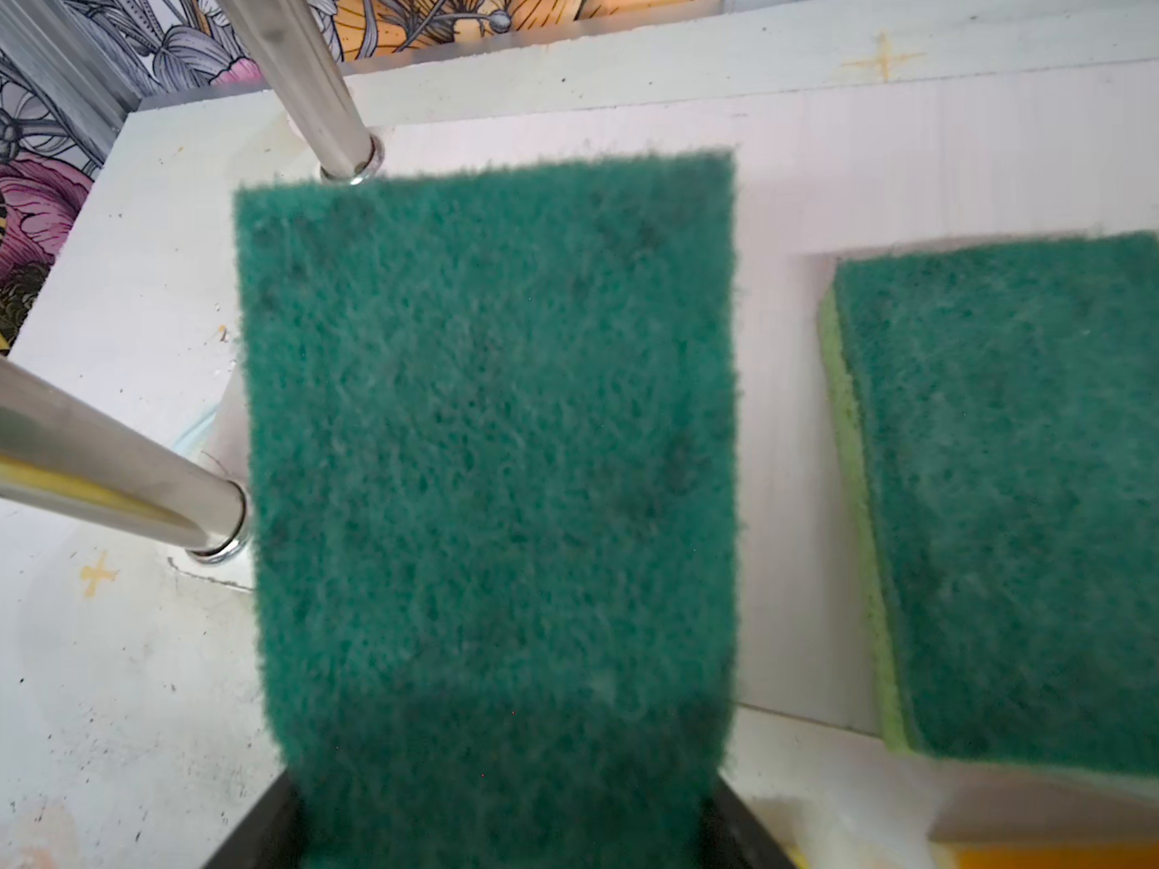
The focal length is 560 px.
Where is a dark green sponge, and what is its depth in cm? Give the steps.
Pixel: (1086, 600)
Endpoints: (1028, 242), (1112, 771)
Span in the image = sqrt((1112 - 1028)**2 + (771 - 242)**2) = 536 px
Physical span ~ 11.1 cm
Distance = focal length * physical span / span in the image = 560 * 11.1 / 536 = 11.6 cm
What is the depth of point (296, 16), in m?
0.20
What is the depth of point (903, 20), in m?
0.28
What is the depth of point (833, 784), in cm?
18.0
